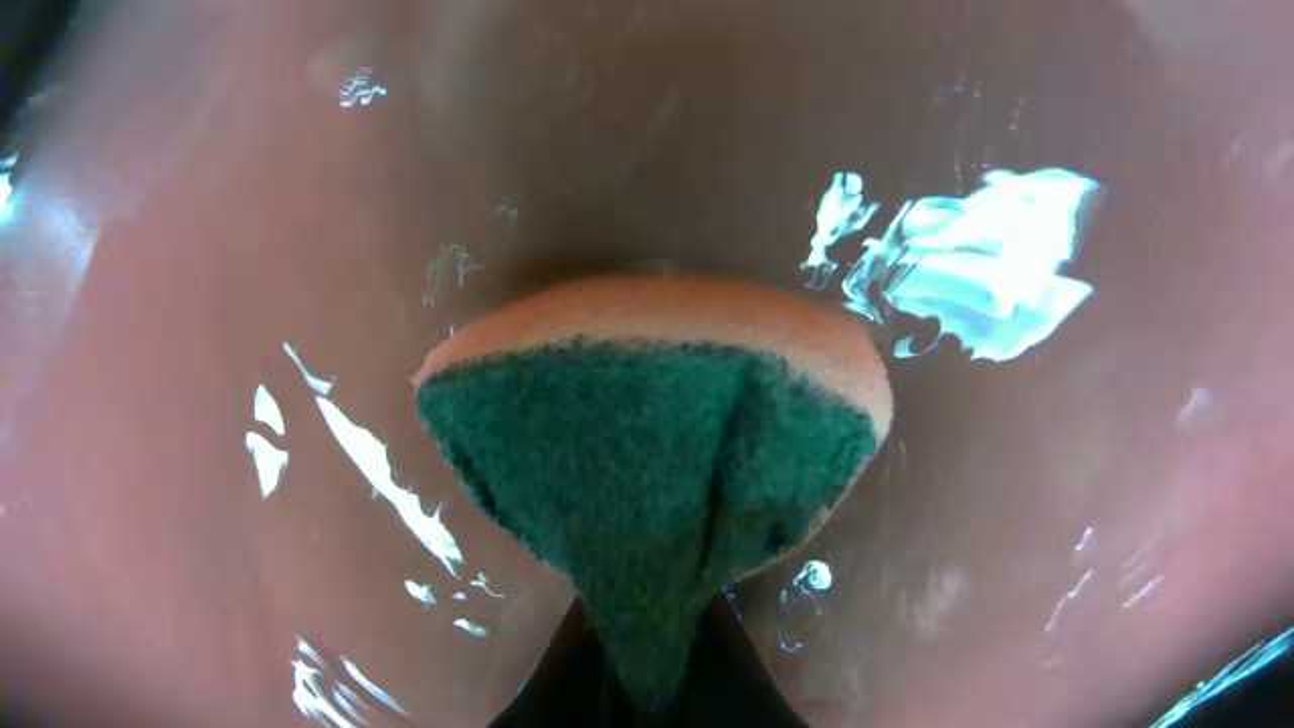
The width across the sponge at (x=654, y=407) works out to 4.6cm.
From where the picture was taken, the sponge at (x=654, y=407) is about 6.7cm away.
